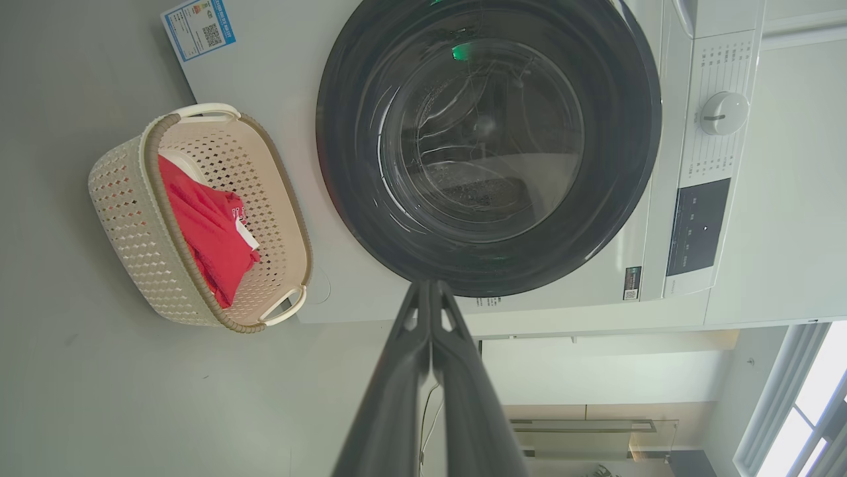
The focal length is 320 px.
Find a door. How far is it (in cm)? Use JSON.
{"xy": [490, 146], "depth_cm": 50.8}
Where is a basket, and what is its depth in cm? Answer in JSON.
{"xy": [132, 225], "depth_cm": 33.3}
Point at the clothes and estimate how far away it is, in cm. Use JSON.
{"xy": [208, 228], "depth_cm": 42.3}
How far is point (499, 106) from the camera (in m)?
0.479
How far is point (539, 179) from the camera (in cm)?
50.7
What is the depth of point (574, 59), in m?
0.402
